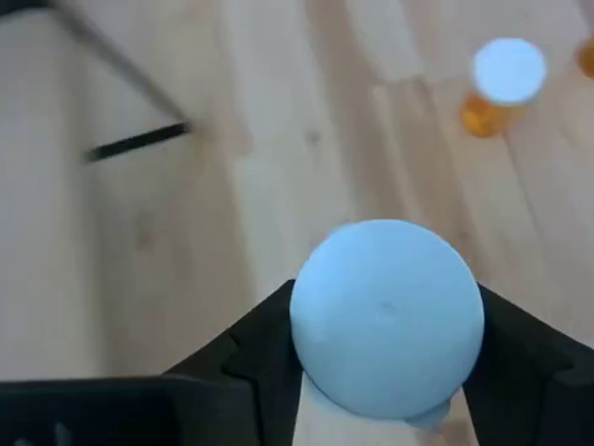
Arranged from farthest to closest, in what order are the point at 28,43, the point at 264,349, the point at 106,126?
the point at 28,43
the point at 106,126
the point at 264,349

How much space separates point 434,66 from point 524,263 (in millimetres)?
173

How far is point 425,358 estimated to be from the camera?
7.5 cm

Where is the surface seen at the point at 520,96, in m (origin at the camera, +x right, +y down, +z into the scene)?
(0.139, -0.079, 0.242)

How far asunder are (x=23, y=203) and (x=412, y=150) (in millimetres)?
338

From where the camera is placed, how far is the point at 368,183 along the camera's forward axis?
0.319 m

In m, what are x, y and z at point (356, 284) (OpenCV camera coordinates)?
(0.012, 0.012, 0.080)

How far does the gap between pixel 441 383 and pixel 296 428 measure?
25.2cm

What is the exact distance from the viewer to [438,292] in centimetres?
7.8

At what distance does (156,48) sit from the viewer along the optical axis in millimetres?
381

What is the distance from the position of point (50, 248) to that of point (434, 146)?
33.0 centimetres

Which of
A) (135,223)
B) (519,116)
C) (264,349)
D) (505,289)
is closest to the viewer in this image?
(264,349)

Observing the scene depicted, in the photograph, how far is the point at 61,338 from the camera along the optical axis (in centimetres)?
34.5

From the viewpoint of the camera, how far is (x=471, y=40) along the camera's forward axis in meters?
0.324

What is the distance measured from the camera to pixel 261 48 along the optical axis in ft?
1.183

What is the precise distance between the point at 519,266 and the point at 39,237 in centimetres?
39.1

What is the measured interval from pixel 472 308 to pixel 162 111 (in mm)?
346

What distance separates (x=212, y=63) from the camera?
36.7cm

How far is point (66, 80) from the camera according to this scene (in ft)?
1.291

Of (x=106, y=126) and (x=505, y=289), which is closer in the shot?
(x=505, y=289)

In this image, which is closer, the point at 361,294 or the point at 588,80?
the point at 361,294

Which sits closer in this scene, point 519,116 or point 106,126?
point 519,116

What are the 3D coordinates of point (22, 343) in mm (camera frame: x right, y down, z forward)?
(-224, 99, 351)
